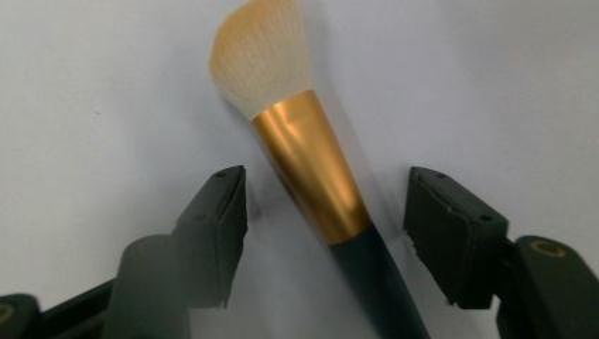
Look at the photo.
The gold ferrule seen at column 291, row 125 width? [cm] A rough figure will do. -> approx. 2 cm
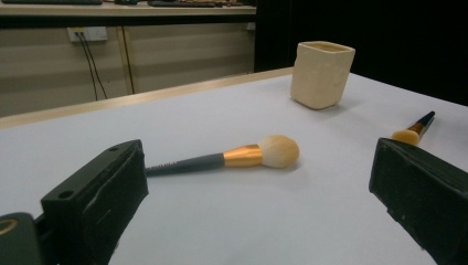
The cup seen at column 323, row 59 width? [cm] A rough figure will do. -> approx. 10 cm
